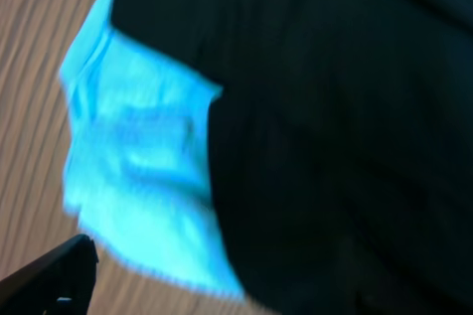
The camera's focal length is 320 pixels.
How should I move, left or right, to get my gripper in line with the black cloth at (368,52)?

For the black cloth at (368,52), it's right.

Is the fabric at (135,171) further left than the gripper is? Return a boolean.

True

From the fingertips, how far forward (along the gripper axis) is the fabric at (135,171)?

Roughly 10.1 centimetres.

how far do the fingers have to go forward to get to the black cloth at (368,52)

Still 10.0 centimetres.

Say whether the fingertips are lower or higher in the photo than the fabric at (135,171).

The fingertips are lower in the photo.

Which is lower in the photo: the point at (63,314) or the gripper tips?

The point at (63,314) is lower in the photo.

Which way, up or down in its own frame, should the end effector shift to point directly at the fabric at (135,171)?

Move the gripper down.

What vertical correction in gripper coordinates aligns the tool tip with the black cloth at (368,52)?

Move the gripper 4.1 centimetres up.

